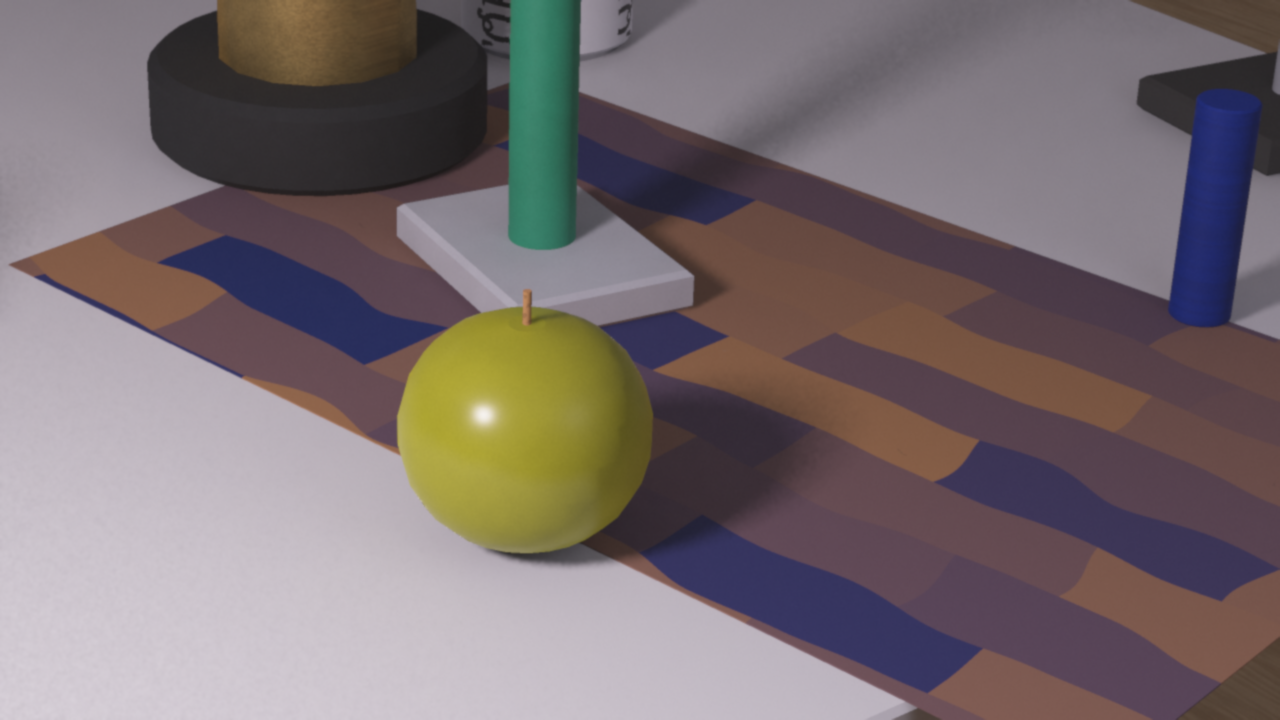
How far into the scene is the cylinder at 1214,207, counting from the camera?
891 mm.
How far is the cylinder at 1214,207 away from the surface at 999,477?
144 mm.
Estimate the camera's range to the surface at 551,7.
875 mm.
Tell me if the surface at 334,98 is nearer to the camera than 800 mm. Reply YES or NO.
NO.
From this vantage point, how far off is the surface at 605,27?
1121 mm.
Give me the range from the camera to the surface at 567,239.
918 mm.
